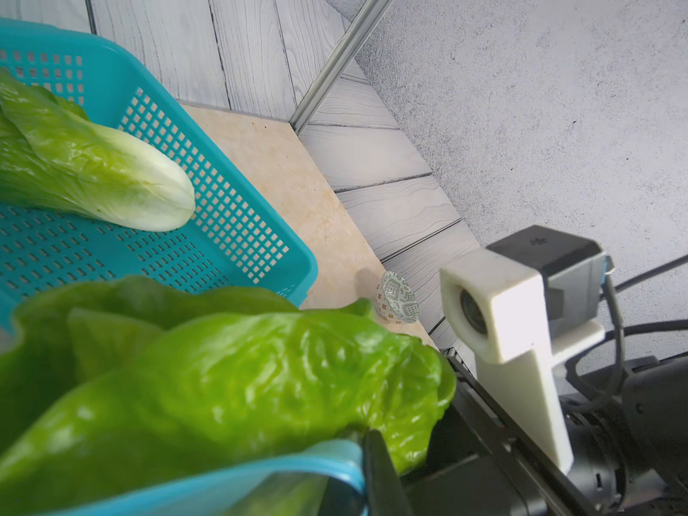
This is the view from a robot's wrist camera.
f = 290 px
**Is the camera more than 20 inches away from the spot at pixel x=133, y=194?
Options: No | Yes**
No

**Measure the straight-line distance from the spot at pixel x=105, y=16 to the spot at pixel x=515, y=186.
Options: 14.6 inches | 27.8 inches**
27.8 inches

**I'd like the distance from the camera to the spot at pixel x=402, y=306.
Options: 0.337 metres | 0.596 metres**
0.596 metres

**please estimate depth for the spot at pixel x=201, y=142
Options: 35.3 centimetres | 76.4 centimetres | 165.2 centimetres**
35.3 centimetres

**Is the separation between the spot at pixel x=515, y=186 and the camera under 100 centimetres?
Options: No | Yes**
Yes

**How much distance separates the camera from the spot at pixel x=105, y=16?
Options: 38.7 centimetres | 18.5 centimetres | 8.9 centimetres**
38.7 centimetres

